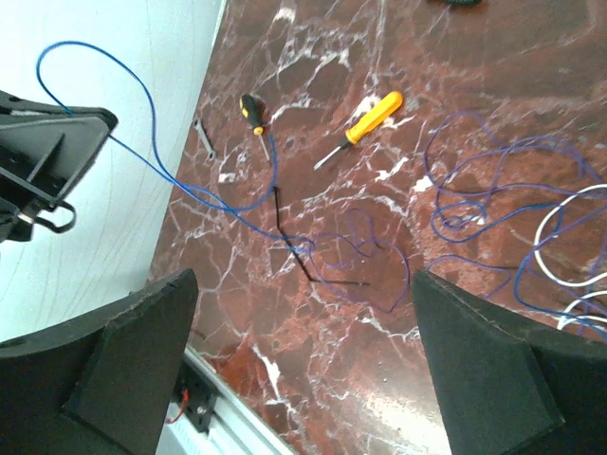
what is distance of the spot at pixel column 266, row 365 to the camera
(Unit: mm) 477 mm
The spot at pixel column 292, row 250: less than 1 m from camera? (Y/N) Y
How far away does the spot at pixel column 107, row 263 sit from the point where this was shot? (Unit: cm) 78.9 cm
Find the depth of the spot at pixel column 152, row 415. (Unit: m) 0.112 m
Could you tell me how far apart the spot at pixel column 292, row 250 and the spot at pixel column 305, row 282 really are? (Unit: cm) 4.9 cm
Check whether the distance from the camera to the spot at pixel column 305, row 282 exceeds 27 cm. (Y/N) Y
